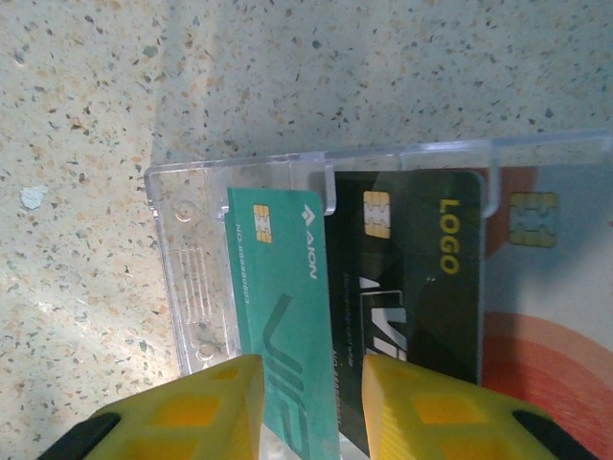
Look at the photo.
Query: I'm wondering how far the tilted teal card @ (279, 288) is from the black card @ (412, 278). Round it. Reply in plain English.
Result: Roughly 4 centimetres.
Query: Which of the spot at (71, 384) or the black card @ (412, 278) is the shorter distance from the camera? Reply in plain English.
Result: the black card @ (412, 278)
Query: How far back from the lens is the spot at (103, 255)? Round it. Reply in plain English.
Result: The spot at (103, 255) sits about 15 centimetres away.
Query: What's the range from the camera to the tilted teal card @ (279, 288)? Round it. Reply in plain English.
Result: Depth: 11 centimetres.
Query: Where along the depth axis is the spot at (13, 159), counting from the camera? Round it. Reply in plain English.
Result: Maybe 14 centimetres.
